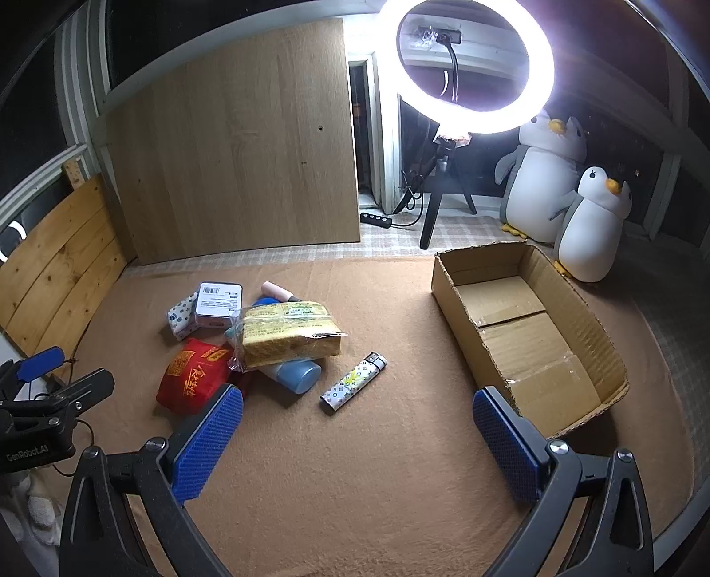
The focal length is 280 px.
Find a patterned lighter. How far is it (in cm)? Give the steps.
Location: (368, 369)
Endpoints: (324, 407), (382, 356)
Size in the image = sqrt((382 - 324)^2 + (407 - 356)^2) = 77 px
True size ≈ 8.5 cm
Depth = focal length * true size / size in the image = 280 * 8.5 / 77 = 30.9 cm
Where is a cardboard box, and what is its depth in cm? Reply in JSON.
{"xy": [528, 337], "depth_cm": 30.7}
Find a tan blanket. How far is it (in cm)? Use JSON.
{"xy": [393, 485], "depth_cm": 21.8}
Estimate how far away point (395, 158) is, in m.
0.469
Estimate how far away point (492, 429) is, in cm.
8.4
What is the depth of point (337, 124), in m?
0.362
